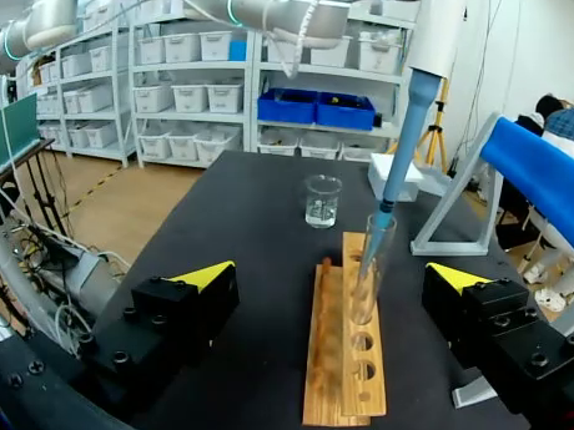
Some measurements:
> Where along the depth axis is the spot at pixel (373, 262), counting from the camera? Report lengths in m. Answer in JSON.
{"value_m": 0.2}
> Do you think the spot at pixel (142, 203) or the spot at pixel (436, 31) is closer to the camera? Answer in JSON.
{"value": "spot at pixel (436, 31)"}
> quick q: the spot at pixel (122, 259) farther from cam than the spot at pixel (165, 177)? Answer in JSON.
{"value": false}
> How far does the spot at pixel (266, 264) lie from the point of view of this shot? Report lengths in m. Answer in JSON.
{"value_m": 0.4}
